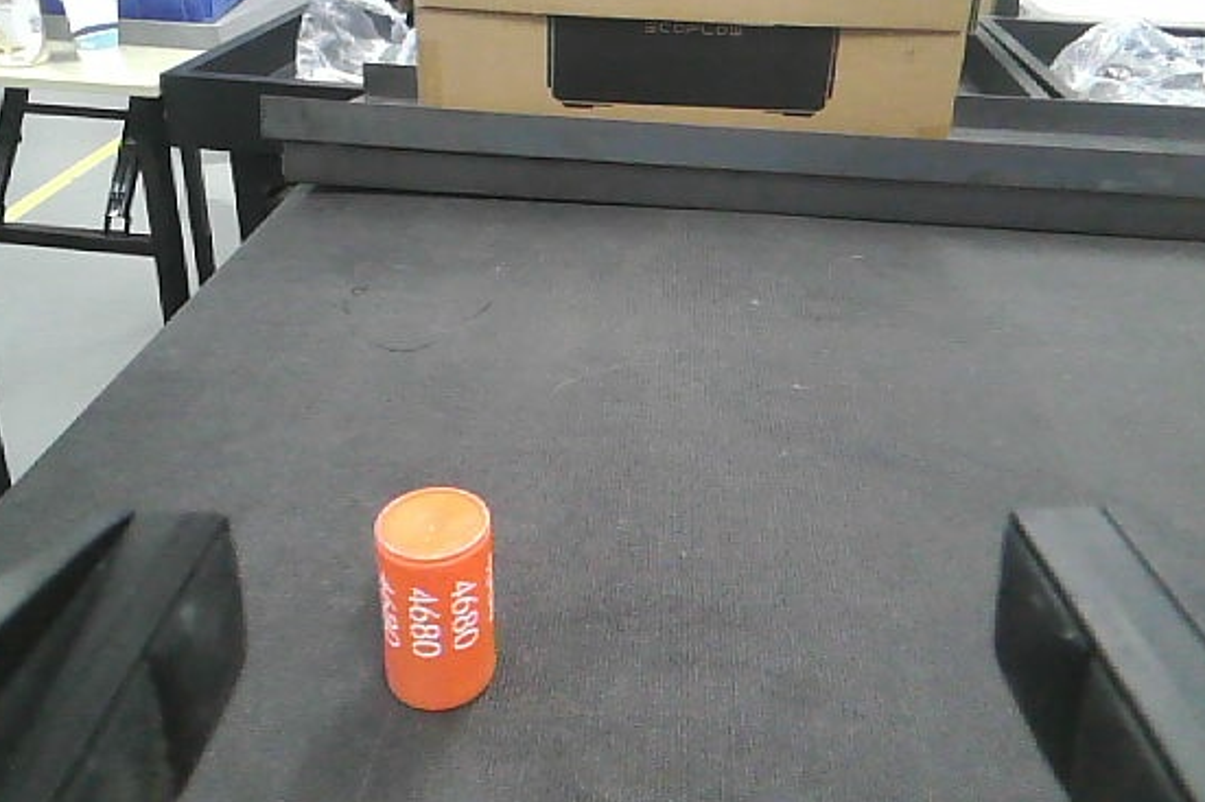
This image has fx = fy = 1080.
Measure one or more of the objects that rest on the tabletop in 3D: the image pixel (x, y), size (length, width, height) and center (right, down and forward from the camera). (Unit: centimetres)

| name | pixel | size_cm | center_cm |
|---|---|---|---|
| orange can | [434, 545] | [4.5, 4.2, 8.1] | [-6.9, 8.5, 46.5] |

